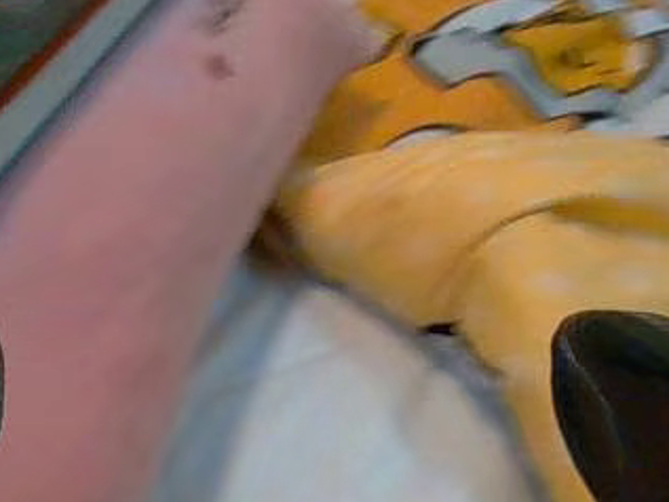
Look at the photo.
- farther from camera (the spot at pixel x=642, y=420 vs the spot at pixel x=323, y=327): the spot at pixel x=323, y=327
- range the spot at pixel x=323, y=327 to the spot at pixel x=642, y=420: 25 centimeters
- farther from lens, the spot at pixel x=657, y=465 or the spot at pixel x=176, y=157: the spot at pixel x=176, y=157
- distance the spot at pixel x=176, y=157 to the spot at pixel x=226, y=17: 9 centimeters
- depth to the spot at pixel x=226, y=17: 33 centimeters
- line length the spot at pixel x=368, y=353 to the spot at pixel x=32, y=214: 15 centimeters
- camera depth of the spot at pixel x=32, y=214: 21 centimeters
- estimated depth of the spot at pixel x=368, y=353: 32 centimeters
